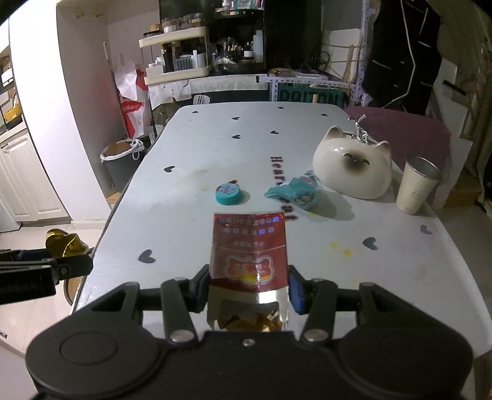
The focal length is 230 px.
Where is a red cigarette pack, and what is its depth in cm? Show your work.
Pixel: (250, 252)
Opposite edges: (210, 253), (286, 251)
Size in the image = √((286 − 210)² + (253 − 251)²) = 76 px
Actual size ≈ 4.6 cm
Distance from the camera = focal length × actual size / size in the image = 230 × 4.6 / 76 = 13.9 cm
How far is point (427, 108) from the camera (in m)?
0.897
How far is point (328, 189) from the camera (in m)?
0.455
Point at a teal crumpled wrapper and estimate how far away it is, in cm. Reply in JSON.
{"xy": [294, 192], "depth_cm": 35.3}
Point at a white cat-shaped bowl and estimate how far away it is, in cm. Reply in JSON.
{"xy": [354, 168], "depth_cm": 39.7}
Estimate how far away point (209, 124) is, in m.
0.714
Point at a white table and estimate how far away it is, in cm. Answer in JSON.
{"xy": [191, 215], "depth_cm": 40.1}
